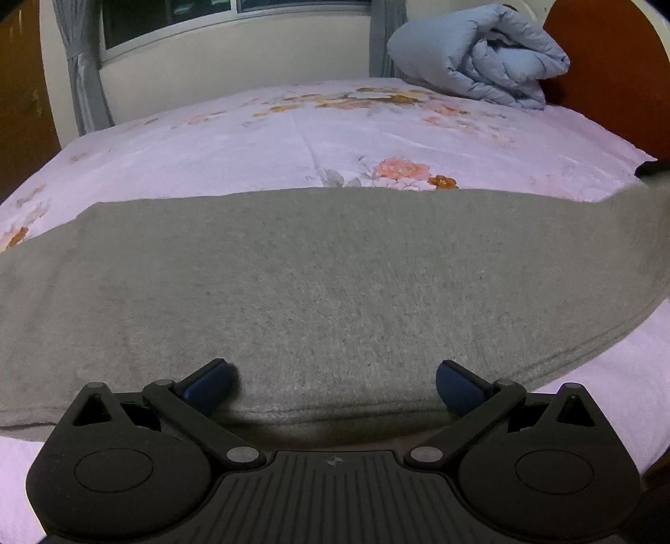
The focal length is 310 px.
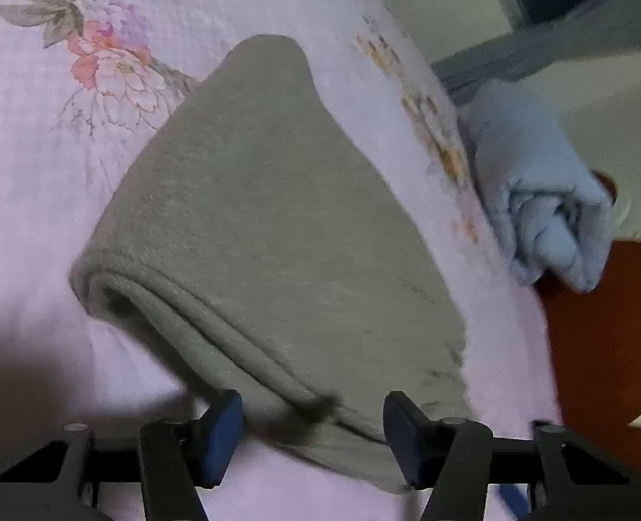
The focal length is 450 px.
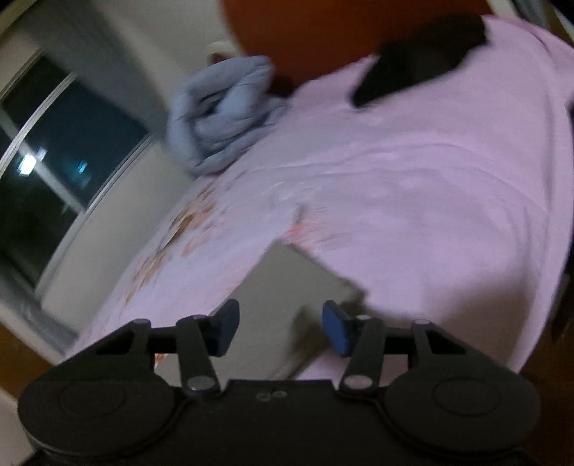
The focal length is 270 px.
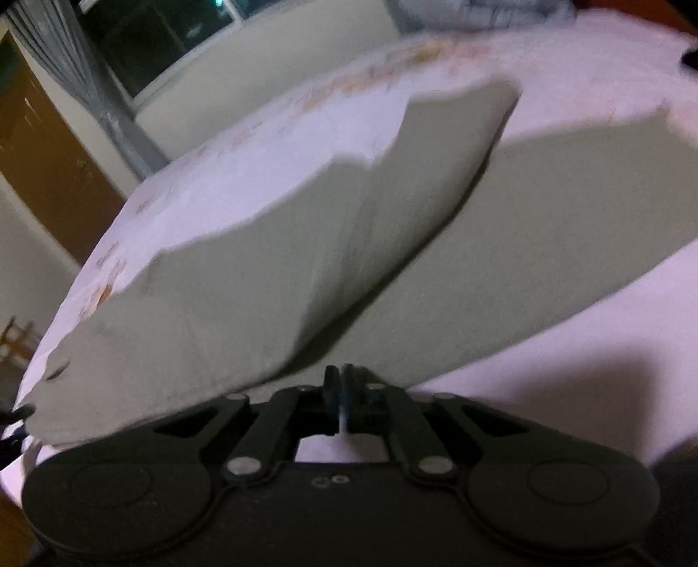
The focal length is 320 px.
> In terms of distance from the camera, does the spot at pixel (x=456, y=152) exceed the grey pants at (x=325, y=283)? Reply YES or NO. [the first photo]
YES
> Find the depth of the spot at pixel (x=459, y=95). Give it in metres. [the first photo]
0.775 metres
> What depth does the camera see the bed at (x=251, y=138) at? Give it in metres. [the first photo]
0.432 metres
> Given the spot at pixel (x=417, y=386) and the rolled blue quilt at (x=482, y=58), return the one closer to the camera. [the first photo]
the spot at pixel (x=417, y=386)
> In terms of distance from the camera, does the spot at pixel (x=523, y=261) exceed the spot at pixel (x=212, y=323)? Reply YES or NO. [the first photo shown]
YES
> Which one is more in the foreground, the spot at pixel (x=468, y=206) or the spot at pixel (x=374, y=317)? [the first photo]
the spot at pixel (x=374, y=317)
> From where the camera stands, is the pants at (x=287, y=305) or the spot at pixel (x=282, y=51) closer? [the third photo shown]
the pants at (x=287, y=305)
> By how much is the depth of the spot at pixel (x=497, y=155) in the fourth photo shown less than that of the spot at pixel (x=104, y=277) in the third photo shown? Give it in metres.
1.376 metres
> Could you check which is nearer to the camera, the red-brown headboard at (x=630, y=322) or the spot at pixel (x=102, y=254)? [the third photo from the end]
the spot at pixel (x=102, y=254)
